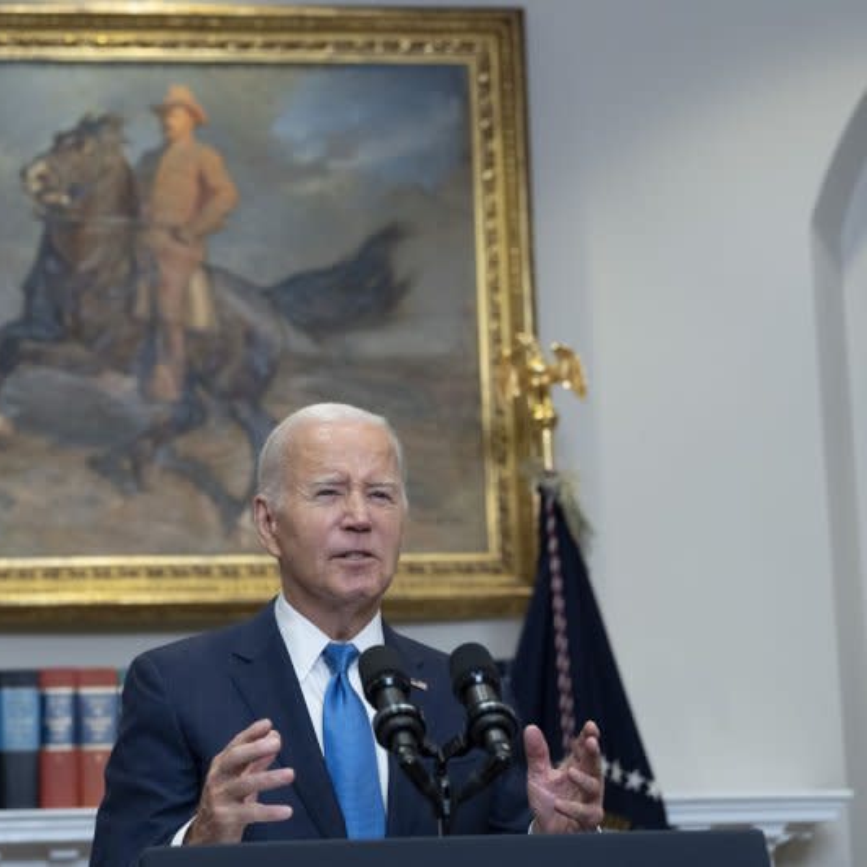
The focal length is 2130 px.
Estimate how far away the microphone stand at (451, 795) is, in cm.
305.1
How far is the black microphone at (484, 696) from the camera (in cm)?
311.1
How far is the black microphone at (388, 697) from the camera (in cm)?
308.0
